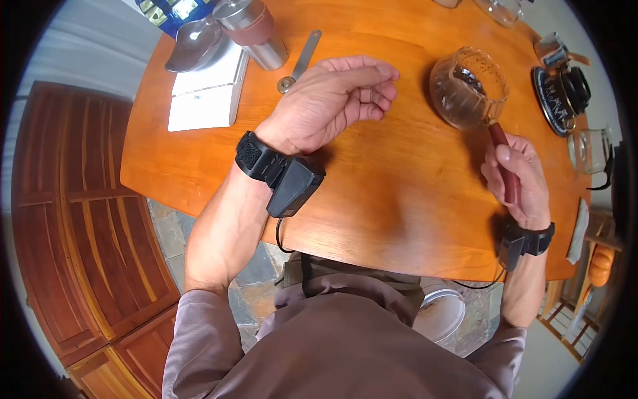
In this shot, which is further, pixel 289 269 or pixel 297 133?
pixel 289 269

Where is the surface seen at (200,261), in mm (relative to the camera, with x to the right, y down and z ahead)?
(-140, 75, 207)

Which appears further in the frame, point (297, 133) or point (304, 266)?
point (304, 266)

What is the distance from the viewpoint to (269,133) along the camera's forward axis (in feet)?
0.59

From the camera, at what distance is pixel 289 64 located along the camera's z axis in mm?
235

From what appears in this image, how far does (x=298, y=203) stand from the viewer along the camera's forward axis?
0.20m

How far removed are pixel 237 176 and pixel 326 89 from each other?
0.391ft

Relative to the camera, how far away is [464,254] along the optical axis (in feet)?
0.71

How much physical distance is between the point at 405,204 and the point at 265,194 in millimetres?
160

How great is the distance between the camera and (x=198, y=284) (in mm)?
213

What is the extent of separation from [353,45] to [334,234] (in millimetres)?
253

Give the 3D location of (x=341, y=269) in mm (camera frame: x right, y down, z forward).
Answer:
(47, 143, 403)

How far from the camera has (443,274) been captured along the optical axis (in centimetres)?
22.6

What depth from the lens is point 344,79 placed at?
153mm

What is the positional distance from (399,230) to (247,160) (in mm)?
186

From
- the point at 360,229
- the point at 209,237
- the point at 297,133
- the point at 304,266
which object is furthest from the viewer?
the point at 304,266

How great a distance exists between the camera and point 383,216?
0.23m

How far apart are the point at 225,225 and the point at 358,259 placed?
0.531 ft

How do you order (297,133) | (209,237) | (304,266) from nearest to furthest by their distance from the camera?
(297,133), (209,237), (304,266)

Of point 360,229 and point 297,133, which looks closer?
point 297,133

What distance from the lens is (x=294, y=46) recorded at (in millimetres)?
229

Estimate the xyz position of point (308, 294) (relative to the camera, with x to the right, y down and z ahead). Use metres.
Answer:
(-0.022, 0.197, 0.394)

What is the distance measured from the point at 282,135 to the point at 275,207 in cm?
7.0
